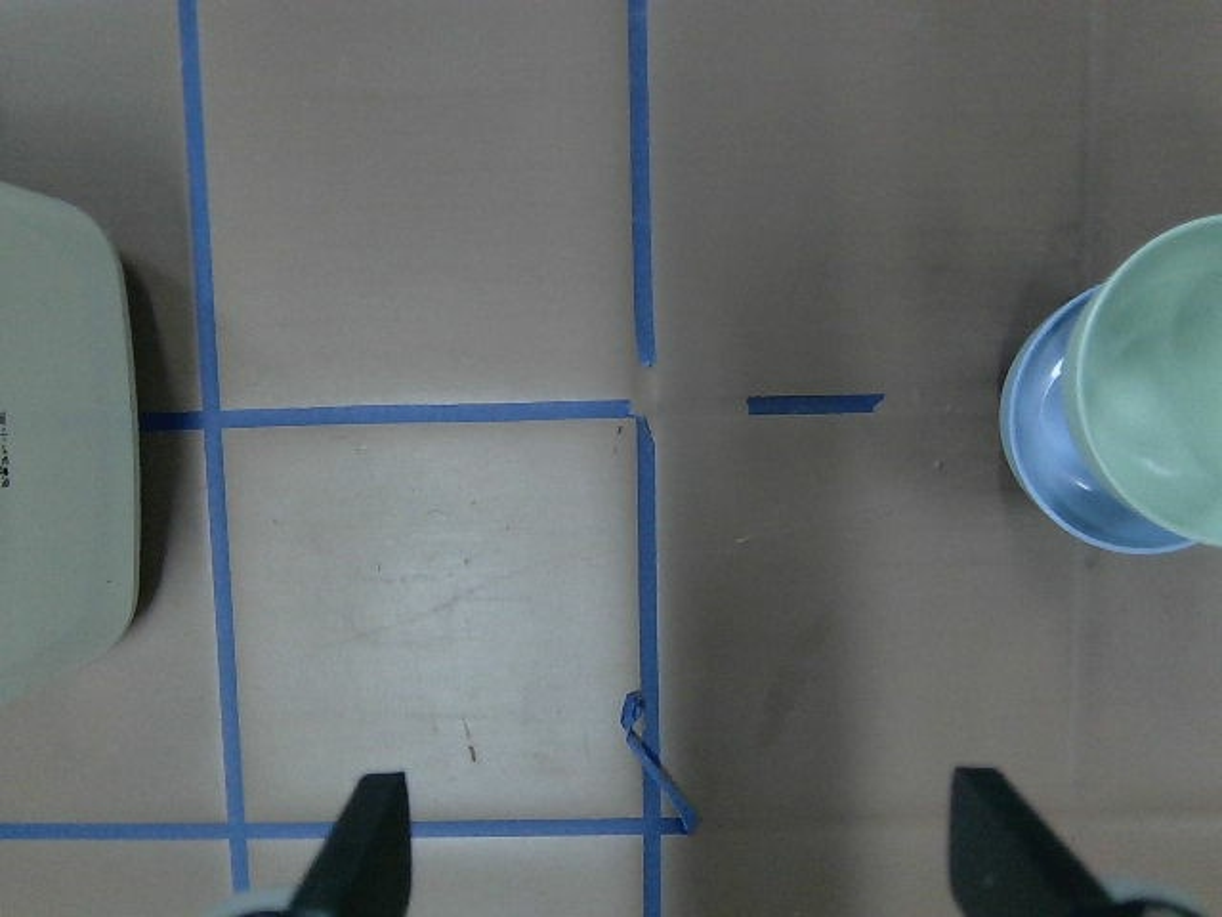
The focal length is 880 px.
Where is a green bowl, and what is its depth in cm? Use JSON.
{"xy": [1142, 358], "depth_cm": 37.2}
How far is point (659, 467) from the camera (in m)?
0.49
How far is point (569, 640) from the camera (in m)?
0.50
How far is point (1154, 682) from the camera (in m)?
0.49
